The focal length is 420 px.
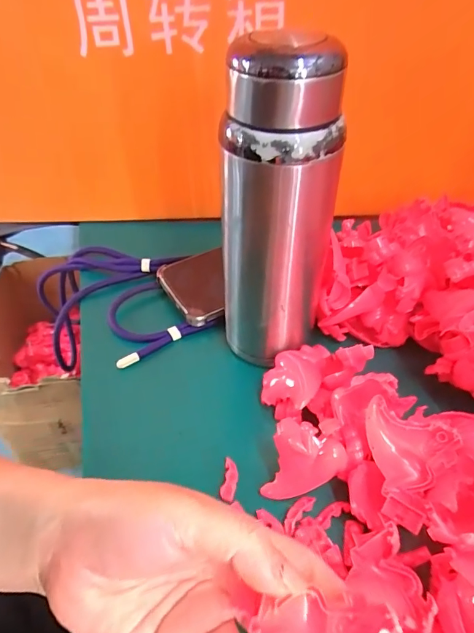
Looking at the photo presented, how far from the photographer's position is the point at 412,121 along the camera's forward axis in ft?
1.758

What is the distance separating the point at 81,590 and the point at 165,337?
0.232 meters

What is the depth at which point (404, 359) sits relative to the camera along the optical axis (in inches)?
15.43

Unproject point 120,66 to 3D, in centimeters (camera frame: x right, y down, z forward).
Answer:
(-11.8, -25.1, 42.2)

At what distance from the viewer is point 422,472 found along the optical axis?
0.281 m

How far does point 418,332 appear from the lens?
358 mm

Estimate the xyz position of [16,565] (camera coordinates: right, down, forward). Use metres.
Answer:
(-0.109, 0.123, 0.209)

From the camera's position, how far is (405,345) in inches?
15.29

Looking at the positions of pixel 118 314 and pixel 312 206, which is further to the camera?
pixel 118 314

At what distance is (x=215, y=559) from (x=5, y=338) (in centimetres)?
112.3

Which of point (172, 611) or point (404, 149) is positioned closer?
point (172, 611)

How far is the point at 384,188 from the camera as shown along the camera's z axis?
590mm

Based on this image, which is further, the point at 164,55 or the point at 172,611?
the point at 164,55

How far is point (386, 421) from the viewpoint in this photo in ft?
0.932

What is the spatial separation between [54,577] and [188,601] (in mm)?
63

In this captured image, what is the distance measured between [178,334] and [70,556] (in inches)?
8.99

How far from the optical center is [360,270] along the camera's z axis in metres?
0.380

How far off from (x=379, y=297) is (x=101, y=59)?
0.354m

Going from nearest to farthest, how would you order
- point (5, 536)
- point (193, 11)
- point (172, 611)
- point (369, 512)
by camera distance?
1. point (172, 611)
2. point (5, 536)
3. point (369, 512)
4. point (193, 11)

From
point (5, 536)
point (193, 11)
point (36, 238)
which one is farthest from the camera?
point (36, 238)

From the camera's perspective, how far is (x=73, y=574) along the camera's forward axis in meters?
0.187

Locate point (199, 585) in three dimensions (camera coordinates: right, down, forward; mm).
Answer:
(-18, 130, 204)

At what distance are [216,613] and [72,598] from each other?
0.066 meters
